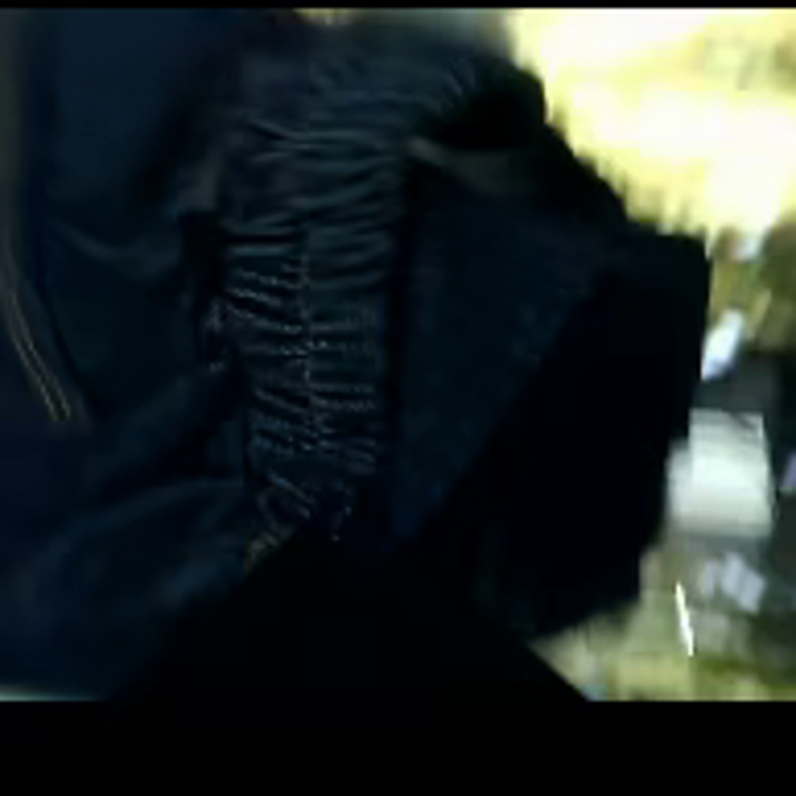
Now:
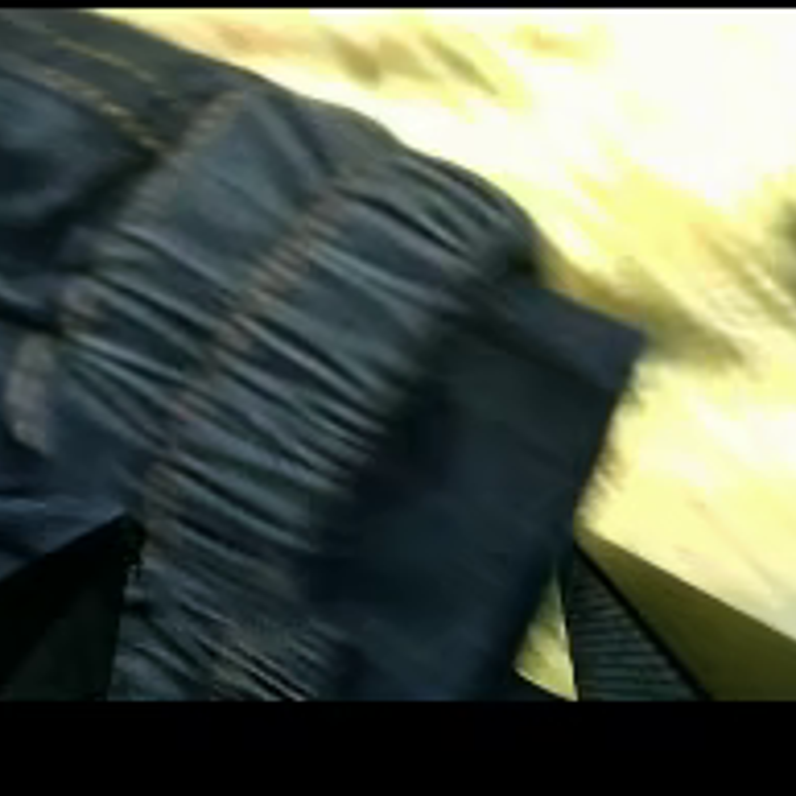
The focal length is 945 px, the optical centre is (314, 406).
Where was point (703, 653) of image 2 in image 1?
on the gripper
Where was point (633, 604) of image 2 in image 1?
on the gripper
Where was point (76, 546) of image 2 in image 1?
on the gripper
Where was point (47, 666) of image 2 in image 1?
on the gripper
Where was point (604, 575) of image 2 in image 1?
on the gripper
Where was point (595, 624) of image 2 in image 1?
on the gripper
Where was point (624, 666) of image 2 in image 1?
on the gripper
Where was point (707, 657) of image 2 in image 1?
on the gripper
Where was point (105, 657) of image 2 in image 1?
on the gripper
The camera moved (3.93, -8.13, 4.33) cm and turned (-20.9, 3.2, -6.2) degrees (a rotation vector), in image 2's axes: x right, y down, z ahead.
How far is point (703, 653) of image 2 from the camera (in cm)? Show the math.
In image 1: it moves with the camera, so can't triangulate
Depth ≈ 11.0 cm
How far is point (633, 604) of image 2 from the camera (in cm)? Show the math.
In image 1: it moves with the camera, so can't triangulate
Depth ≈ 12.5 cm
